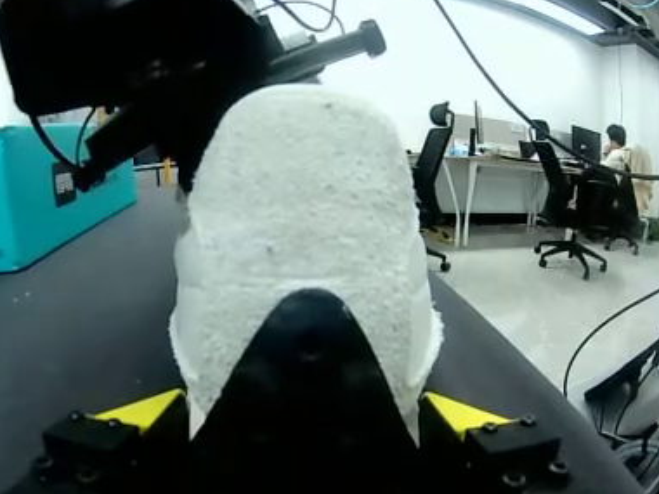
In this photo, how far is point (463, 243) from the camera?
9.428ft

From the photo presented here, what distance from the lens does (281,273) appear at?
0.084 metres

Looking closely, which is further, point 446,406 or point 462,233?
point 462,233

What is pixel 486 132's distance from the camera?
10.491 ft

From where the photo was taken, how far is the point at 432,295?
10.04 inches

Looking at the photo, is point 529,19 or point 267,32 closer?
point 267,32

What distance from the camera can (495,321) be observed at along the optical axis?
173.1cm

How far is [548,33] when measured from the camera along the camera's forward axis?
2.919 meters

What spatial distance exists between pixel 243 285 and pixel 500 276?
251.5cm

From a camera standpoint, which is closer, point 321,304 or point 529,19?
point 321,304

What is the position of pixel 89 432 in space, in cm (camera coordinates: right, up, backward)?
(-5.0, -3.9, -5.8)

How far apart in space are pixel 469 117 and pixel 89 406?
11.424 feet

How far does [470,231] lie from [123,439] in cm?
349.4

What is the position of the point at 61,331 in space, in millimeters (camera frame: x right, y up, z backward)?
(-173, -53, -186)

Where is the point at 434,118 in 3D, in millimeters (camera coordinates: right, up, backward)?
(707, 856, -2269)

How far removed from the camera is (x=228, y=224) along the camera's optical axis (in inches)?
3.33

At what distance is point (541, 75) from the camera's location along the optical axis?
120.65 inches

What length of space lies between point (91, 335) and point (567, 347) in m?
1.890

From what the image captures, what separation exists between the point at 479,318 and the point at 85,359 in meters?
0.240

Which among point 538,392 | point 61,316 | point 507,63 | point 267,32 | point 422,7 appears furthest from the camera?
point 507,63

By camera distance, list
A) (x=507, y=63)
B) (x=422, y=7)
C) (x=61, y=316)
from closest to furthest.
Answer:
(x=61, y=316) < (x=422, y=7) < (x=507, y=63)

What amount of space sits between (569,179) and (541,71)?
5.202 feet

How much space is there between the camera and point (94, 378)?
0.148 metres
